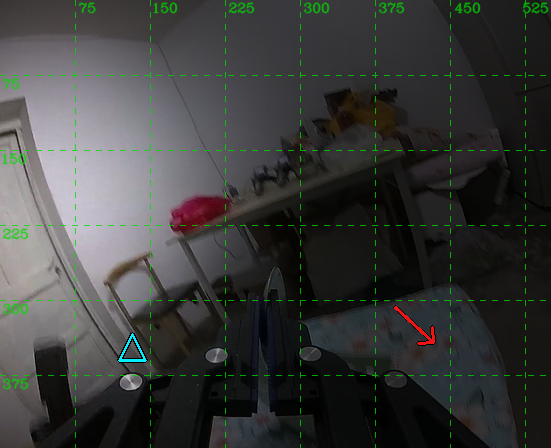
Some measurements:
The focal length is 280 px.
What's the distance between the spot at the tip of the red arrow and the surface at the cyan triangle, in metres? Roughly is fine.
1.7m
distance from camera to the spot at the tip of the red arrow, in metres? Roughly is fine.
0.3m
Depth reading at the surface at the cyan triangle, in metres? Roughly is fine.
1.4m
